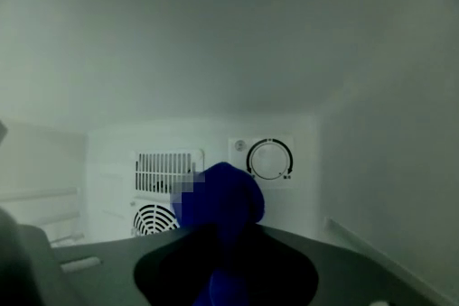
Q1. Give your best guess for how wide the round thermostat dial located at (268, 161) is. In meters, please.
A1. Approx. 0.036 m.

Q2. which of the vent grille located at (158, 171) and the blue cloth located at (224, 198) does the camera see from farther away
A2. The vent grille.

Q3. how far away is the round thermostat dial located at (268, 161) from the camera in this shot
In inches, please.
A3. Approx. 5.1 in.

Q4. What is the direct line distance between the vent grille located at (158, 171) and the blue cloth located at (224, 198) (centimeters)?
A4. Approx. 9.9 cm.

